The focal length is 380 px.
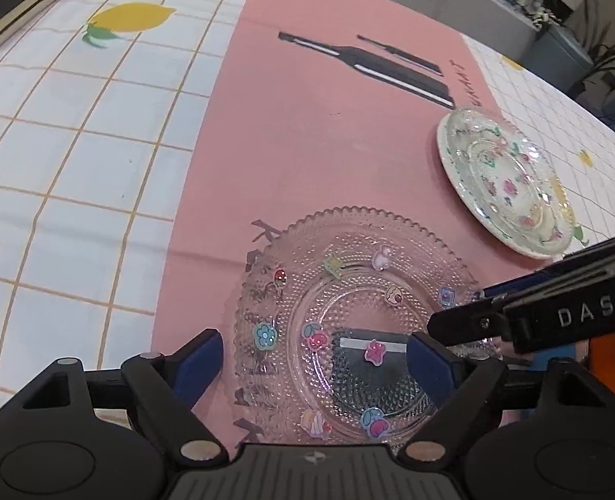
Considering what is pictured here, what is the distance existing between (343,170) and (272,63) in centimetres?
10.9

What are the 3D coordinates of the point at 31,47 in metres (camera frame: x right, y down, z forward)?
(-0.208, -0.150, 0.200)

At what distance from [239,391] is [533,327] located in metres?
0.122

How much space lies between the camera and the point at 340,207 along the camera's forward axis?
0.738 feet

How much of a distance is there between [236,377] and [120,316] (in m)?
0.059

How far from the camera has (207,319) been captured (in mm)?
168

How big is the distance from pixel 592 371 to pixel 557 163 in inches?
13.27

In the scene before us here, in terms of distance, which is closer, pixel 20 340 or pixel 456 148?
pixel 20 340

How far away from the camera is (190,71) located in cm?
23.8

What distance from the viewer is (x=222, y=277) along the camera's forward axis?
0.180 metres

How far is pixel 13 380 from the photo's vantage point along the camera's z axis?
0.122 meters

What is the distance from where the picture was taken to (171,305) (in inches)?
6.52

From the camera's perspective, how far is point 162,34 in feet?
0.815

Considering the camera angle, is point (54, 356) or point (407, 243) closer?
point (54, 356)

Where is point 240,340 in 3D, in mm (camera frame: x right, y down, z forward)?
(-30, 41, 168)

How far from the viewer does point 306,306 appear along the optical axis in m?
0.186

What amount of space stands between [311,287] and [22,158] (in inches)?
7.02

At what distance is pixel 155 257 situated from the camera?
17.3cm

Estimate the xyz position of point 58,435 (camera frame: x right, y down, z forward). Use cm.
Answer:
(-4.8, 3.5, 5.5)

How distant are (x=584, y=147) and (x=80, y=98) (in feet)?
2.119

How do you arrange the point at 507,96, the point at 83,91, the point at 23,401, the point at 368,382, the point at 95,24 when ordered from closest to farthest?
the point at 23,401, the point at 368,382, the point at 83,91, the point at 95,24, the point at 507,96

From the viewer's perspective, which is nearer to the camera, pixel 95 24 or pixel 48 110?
pixel 48 110

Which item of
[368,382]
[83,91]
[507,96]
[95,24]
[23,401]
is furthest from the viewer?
[507,96]
